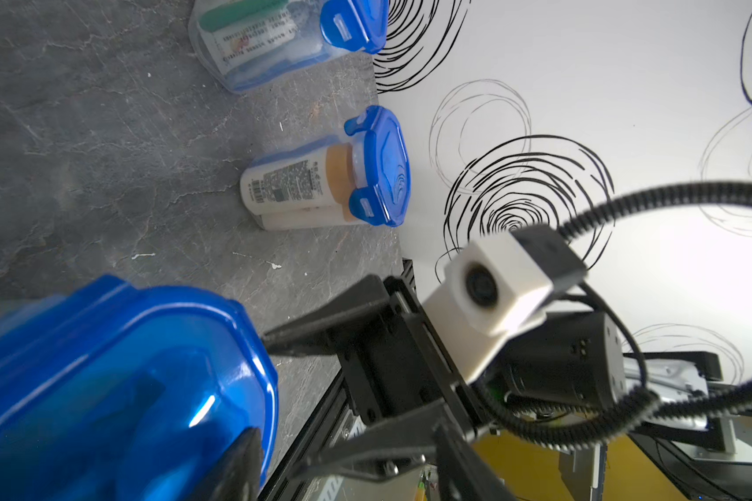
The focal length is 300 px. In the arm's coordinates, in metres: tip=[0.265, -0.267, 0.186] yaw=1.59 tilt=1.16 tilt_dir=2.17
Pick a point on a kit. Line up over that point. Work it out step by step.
Kit: at (288, 182)
Going straight down, the gripper lands at: (266, 414)
Offset right in the image ≈ 0.110 m
Offset up in the image ≈ 0.127 m
Image right, in the arm's axes = (cos(yaw), sin(yaw)) = (cos(1.59), sin(1.59)) = (-0.019, 1.000)
Image up, in the arm's axes = (-sin(yaw), cos(yaw)) = (-1.000, -0.019)
Move = offset right × image right + offset up × image up = 0.110 × (-0.019, 1.000) + 0.127 × (-1.000, -0.019) = (-0.129, 0.108) m
Goal = tip + move = (0.265, -0.267) + (-0.129, 0.108) = (0.136, -0.159) m
Distance to move = √((-0.129)² + 0.108²) = 0.168 m
Already lined up (within 0.02 m)? 0.168 ≥ 0.02, so no
